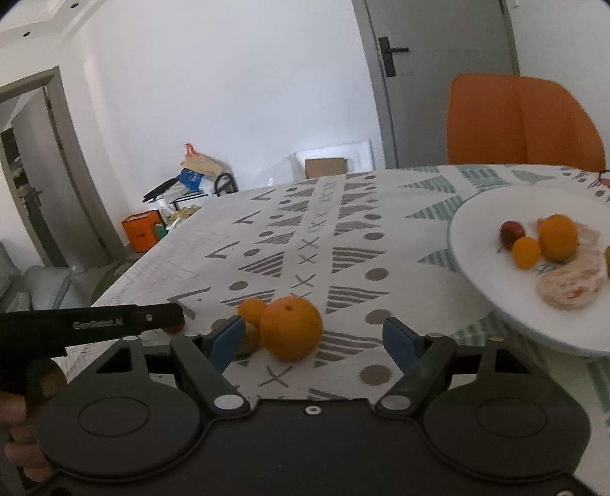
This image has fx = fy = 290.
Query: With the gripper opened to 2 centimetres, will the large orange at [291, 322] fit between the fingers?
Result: No.
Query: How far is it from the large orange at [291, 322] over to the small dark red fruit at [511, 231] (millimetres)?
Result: Approximately 189 millimetres.
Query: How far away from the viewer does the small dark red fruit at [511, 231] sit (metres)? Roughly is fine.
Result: Approximately 0.20 metres.
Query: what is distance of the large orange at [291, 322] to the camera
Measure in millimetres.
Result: Approximately 169 millimetres.
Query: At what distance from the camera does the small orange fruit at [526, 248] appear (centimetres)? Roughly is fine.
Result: Approximately 18 centimetres.
